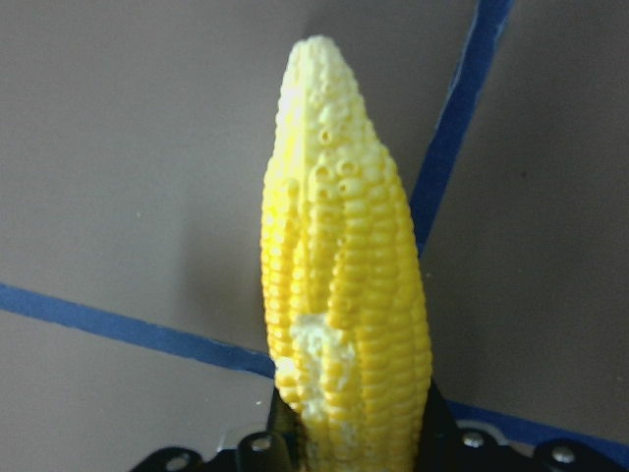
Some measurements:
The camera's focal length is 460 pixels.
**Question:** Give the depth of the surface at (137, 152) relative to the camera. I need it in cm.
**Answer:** It's 15.2 centimeters away.

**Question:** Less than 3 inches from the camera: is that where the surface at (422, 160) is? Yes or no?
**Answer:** No

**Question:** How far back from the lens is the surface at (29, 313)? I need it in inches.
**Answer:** 6.6 inches or so.

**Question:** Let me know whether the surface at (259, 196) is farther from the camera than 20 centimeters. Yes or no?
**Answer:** No

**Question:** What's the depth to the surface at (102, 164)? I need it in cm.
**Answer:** Close to 15.3 centimeters.

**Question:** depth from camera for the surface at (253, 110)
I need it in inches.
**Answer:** That's 5.8 inches.

